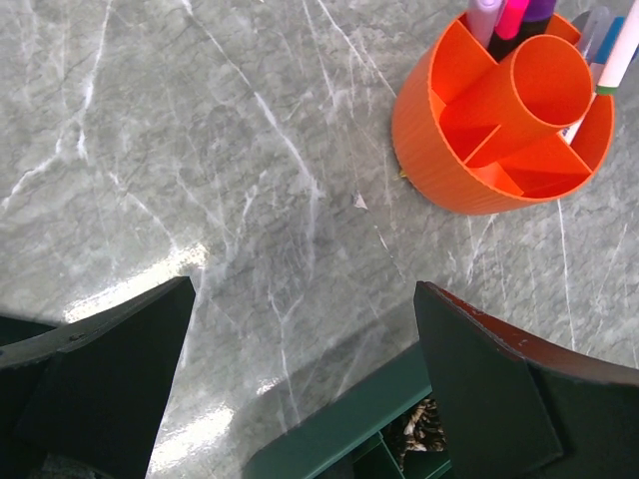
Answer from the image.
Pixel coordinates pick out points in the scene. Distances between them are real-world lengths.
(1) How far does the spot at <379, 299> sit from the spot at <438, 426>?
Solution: 4.3 in.
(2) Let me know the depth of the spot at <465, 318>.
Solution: 4.0 in.
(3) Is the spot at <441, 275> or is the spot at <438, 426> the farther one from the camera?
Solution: The spot at <441, 275>.
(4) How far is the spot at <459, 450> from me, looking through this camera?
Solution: 4.0 in.
